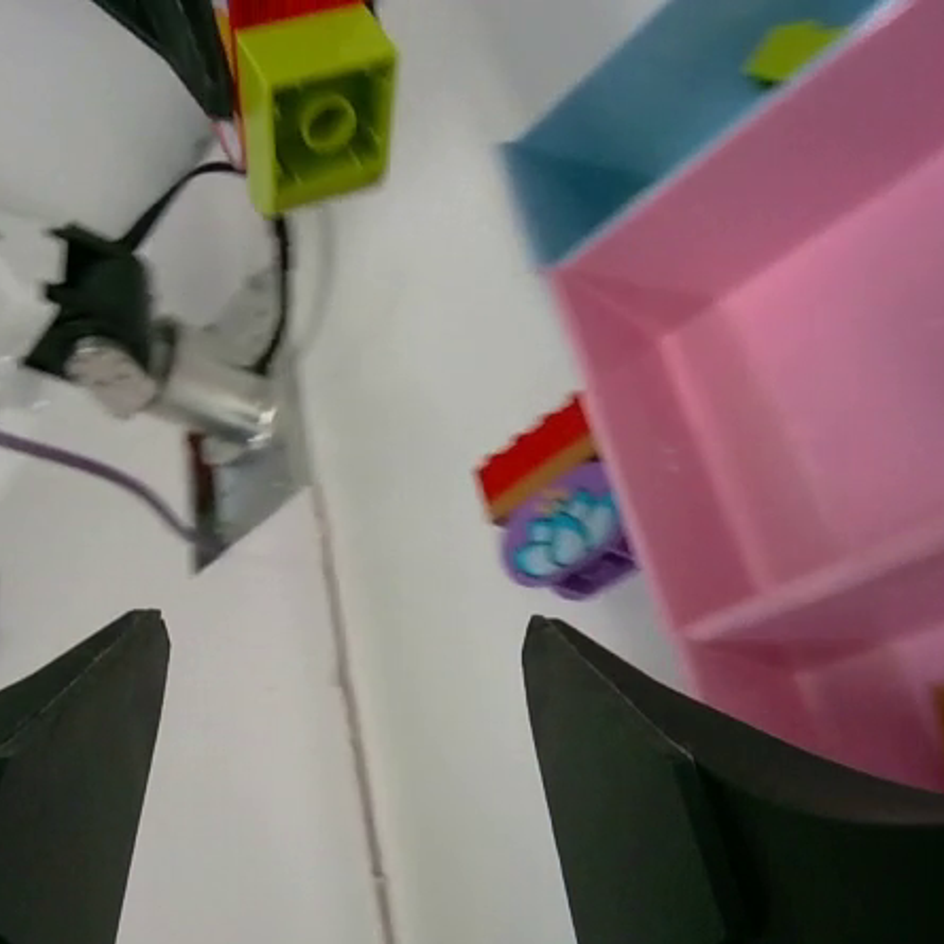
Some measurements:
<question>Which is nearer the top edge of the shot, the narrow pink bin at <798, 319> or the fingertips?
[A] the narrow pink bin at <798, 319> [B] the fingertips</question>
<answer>[A] the narrow pink bin at <798, 319></answer>
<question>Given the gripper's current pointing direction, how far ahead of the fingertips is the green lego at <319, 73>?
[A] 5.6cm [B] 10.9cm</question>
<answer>[B] 10.9cm</answer>
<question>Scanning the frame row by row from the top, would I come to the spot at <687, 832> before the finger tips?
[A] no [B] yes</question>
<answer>[A] no</answer>
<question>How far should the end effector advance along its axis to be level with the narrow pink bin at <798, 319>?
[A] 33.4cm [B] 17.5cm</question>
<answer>[B] 17.5cm</answer>
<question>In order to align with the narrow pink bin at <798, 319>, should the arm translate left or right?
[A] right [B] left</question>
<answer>[A] right</answer>
